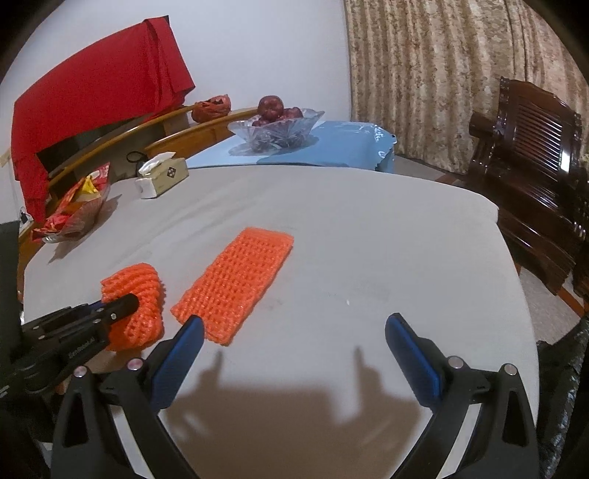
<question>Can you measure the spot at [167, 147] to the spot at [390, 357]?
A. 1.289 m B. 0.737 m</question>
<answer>A</answer>
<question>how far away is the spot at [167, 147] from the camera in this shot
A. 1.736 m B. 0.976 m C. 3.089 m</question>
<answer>B</answer>
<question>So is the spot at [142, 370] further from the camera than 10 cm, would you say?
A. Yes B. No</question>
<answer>B</answer>
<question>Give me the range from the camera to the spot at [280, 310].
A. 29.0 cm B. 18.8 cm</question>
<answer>B</answer>
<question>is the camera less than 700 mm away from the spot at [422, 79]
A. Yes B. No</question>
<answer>B</answer>
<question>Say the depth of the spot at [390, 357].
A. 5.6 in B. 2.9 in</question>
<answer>A</answer>
